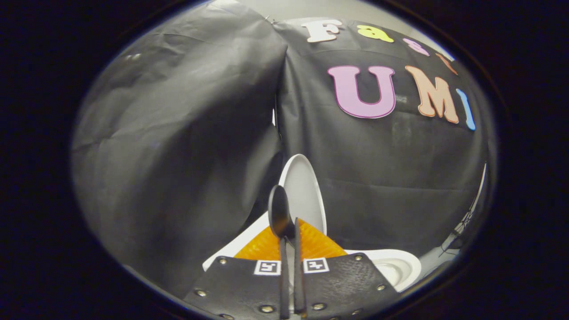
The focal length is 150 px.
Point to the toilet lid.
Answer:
(304, 190)

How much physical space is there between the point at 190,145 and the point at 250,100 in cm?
26.3

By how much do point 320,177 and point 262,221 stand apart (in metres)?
0.38

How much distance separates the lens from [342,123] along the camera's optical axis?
0.60 metres

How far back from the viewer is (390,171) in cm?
54.3

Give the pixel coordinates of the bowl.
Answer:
(400, 266)

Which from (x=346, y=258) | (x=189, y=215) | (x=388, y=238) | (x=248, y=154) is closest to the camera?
(x=346, y=258)

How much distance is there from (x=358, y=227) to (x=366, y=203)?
0.16 meters

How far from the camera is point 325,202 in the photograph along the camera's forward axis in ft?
2.23

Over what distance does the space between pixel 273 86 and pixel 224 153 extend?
0.39 metres

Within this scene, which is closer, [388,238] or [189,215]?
[189,215]

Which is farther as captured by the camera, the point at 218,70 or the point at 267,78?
the point at 267,78

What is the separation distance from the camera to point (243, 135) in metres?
0.42

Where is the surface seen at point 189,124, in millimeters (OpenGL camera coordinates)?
(-213, 101, -247)

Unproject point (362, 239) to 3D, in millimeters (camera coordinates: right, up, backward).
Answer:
(404, -461, -621)

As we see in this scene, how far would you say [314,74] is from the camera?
0.61 m

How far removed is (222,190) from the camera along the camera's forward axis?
1.131 feet

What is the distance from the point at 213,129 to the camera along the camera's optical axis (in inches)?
12.23

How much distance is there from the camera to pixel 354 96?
561 millimetres
